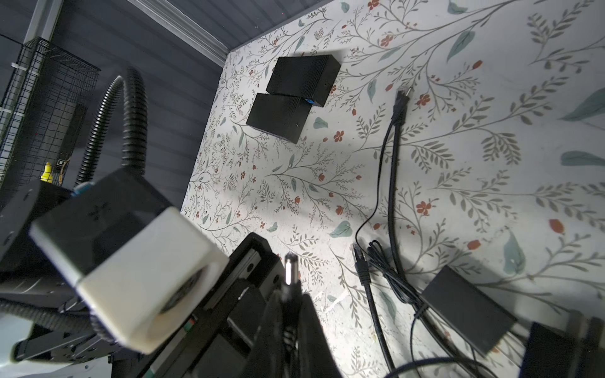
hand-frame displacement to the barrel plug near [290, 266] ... right: 0 millimetres, up: 22 millimetres, forward: 0 millimetres
